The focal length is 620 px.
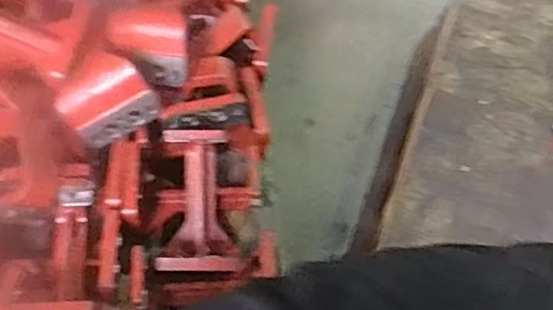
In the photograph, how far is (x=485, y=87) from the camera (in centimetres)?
91.7

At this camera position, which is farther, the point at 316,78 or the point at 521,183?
the point at 316,78

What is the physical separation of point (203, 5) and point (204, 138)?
0.657 feet

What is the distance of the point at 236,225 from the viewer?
0.793m

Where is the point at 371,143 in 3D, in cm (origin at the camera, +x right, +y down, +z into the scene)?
(15.0, -1.5, 101.4)

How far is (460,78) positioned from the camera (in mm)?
933

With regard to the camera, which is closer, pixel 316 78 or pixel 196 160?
pixel 196 160

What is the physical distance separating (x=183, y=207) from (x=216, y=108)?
0.129 metres

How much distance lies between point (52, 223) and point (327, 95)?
0.479 m

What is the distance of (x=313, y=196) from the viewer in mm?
941

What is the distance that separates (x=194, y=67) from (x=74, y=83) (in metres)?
0.150

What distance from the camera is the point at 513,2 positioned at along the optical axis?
0.981 meters

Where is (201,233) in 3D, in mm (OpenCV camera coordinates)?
(-97, 102, 780)

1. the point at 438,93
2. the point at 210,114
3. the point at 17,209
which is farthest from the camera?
the point at 438,93

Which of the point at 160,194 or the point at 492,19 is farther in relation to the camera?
the point at 492,19

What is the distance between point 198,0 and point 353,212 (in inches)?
14.87

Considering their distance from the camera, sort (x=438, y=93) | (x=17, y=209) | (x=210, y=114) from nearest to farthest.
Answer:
(x=17, y=209) → (x=210, y=114) → (x=438, y=93)

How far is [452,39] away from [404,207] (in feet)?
0.914

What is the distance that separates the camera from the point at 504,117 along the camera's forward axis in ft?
2.984

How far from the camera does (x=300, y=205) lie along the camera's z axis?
0.926 meters

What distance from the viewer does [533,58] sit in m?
0.950

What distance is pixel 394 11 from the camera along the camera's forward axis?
1158mm

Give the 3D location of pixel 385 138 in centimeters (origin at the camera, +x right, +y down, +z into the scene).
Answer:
(17.1, -2.3, 101.3)
